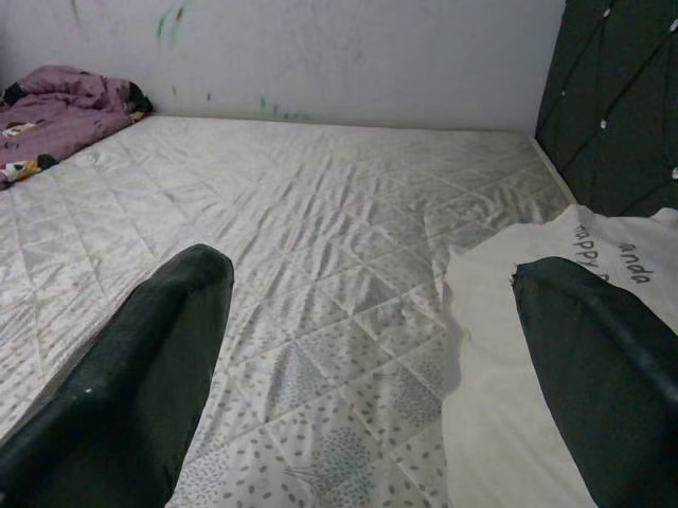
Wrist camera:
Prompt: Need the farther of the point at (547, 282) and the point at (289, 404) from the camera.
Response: The point at (289, 404) is farther.

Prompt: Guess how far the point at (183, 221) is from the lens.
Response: Maybe 88.8 centimetres.

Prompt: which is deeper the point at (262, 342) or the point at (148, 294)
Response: Probably the point at (262, 342).

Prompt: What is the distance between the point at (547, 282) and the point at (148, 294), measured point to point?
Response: My estimate is 7.8 centimetres.

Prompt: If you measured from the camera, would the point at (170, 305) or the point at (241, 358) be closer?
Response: Should be the point at (170, 305).

